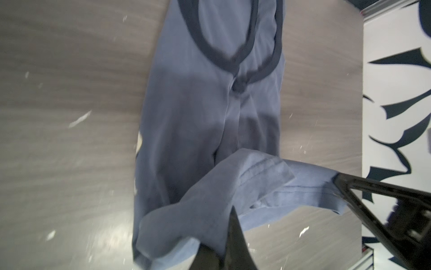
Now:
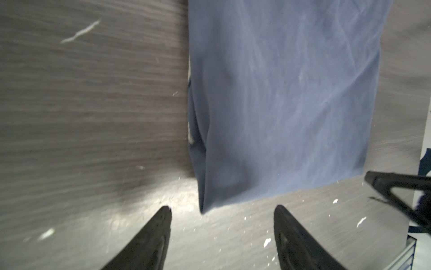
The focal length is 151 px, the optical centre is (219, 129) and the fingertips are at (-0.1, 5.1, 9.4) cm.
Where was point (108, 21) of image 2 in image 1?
[96, 110]
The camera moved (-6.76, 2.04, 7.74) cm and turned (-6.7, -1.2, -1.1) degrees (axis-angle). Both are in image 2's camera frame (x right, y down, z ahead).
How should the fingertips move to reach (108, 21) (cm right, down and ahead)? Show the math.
Match in image 1: (96, 110)
Lens distortion: small, but non-square pixels can throw off triangulation
Depth ≈ 9.4 cm
Right of the camera ≈ -6.9 cm
Down from the camera ≈ -6.3 cm
Offset = (right, down, depth) − fingertips = (-6.9, -6.3, 9.4) − (-0.1, 5.1, 9.4) = (-6.8, -11.4, 0.0) cm
Would closing now pinch that exact spot? no
